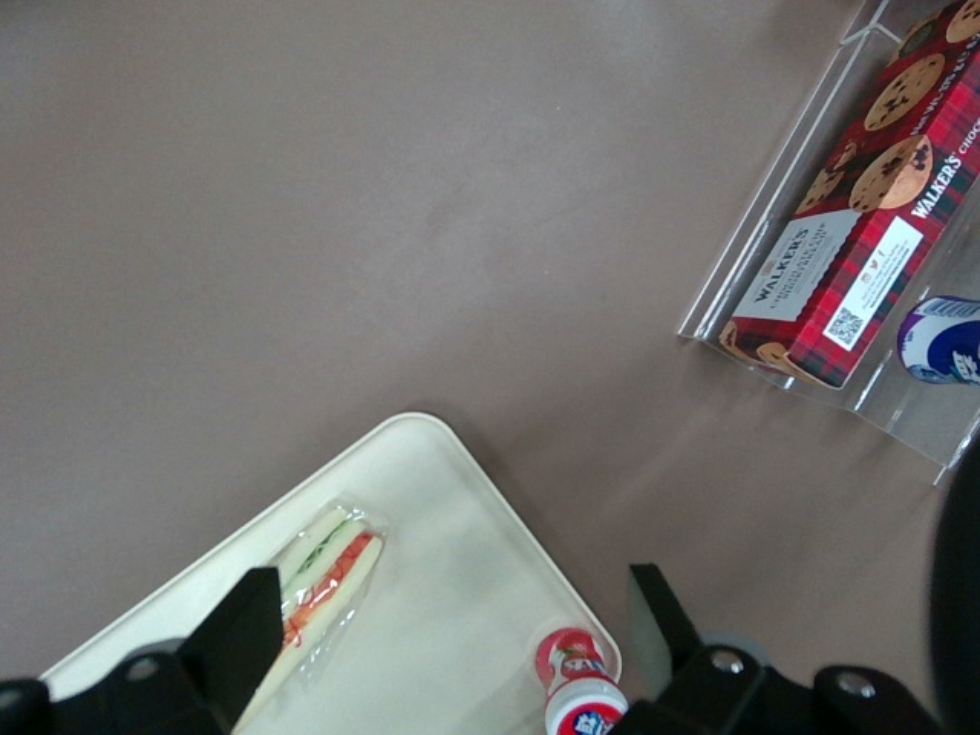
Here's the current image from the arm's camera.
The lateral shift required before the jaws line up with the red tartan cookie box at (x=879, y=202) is 210 mm to the right.
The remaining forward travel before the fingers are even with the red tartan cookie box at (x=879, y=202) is 171 mm.
